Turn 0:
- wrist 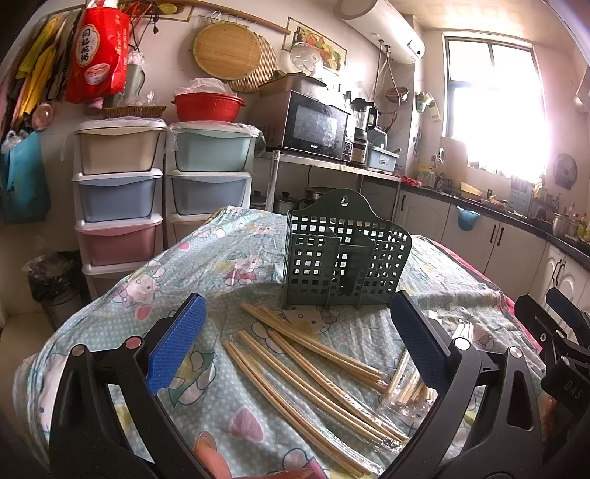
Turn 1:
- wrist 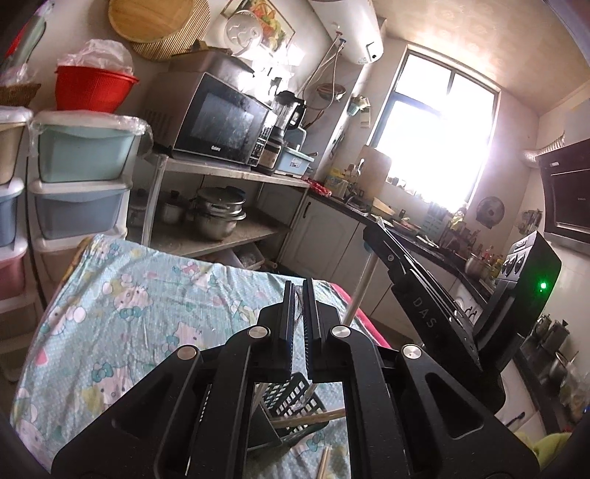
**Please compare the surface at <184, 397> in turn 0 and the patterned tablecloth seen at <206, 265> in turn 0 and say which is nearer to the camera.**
surface at <184, 397> in turn 0

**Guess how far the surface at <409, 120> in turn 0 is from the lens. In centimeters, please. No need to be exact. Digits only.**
167

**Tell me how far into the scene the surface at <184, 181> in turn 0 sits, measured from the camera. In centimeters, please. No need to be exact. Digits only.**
71

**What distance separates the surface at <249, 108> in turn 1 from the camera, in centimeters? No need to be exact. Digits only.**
76

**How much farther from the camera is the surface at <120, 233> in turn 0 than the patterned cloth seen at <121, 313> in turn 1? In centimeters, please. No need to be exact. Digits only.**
29

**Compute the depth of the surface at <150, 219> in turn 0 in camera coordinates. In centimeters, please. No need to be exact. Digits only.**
67

